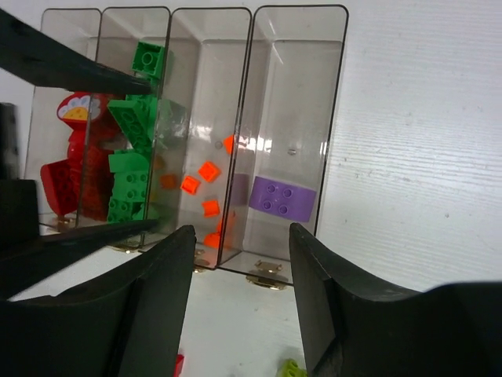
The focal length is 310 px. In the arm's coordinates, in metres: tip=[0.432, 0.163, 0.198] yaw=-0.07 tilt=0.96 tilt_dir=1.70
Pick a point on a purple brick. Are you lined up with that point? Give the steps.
Purple brick: pixel (286, 200)
Going straight down, the gripper lands at: (295, 219)
Error right in the picture: about -0.004 m
Error up in the picture: about 0.018 m
Picture right, in the arm's axes = (cos(yaw), sin(yaw)) = (cos(-0.07), sin(-0.07)) = (0.998, -0.070)
Picture up, in the arm's axes = (-sin(yaw), cos(yaw)) = (0.070, 0.998)
Move = error right * picture right + error up * picture up = -0.004 * (0.998, -0.070) + 0.018 * (0.070, 0.998) = (-0.003, 0.018) m
New position = tip + move = (0.432, 0.163) + (-0.003, 0.018) = (0.429, 0.181) m
Length of the move = sqrt((-0.003)^2 + 0.018^2) = 0.018 m
Lined up (within 0.02 m)? 0.018 < 0.02, so yes
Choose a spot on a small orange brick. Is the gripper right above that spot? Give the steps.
Small orange brick: pixel (209, 172)
Going straight down, the gripper lands at: (295, 219)
Error right in the picture: about -0.085 m
Error up in the picture: about 0.049 m
Picture right, in the arm's axes = (cos(yaw), sin(yaw)) = (cos(-0.07), sin(-0.07)) = (0.998, -0.070)
Picture up, in the arm's axes = (-sin(yaw), cos(yaw)) = (0.070, 0.998)
Move = error right * picture right + error up * picture up = -0.085 * (0.998, -0.070) + 0.049 * (0.070, 0.998) = (-0.081, 0.055) m
New position = tip + move = (0.432, 0.163) + (-0.081, 0.055) = (0.351, 0.218) m
Length of the move = sqrt((-0.081)^2 + 0.055^2) = 0.098 m
Lined up (within 0.02 m)? 0.098 >= 0.02, so no
